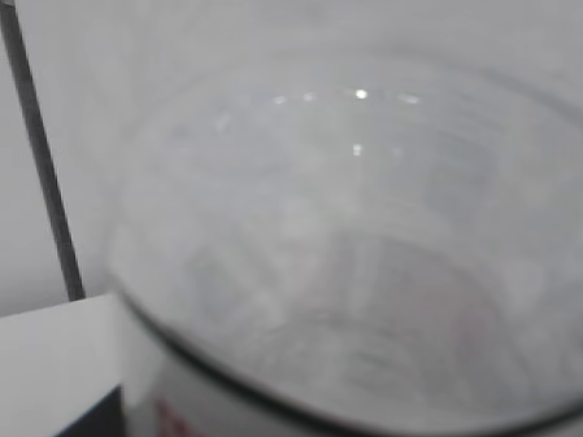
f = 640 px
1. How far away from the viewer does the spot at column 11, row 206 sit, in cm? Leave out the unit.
28.1
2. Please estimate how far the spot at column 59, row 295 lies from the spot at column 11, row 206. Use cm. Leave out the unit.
5.0
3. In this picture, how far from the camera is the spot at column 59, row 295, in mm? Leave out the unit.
308
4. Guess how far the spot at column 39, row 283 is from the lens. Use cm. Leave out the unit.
30.3
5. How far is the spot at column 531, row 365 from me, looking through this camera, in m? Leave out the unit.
0.250
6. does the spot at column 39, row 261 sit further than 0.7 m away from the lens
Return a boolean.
false
